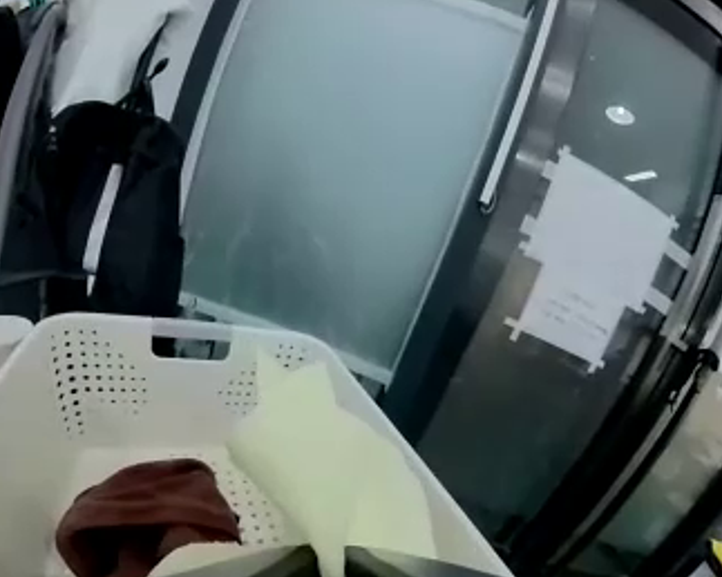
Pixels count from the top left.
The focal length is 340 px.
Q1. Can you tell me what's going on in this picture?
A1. A gripper holds a pale yellow cloth over a white perforated basket with a dark red cloth in it, near frosted glass panels and a black bag.

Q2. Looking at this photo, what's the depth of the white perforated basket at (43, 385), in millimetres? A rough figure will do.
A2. Looks like 190 mm.

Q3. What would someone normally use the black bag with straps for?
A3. Carrying belongings

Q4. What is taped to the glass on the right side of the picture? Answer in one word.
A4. Paper

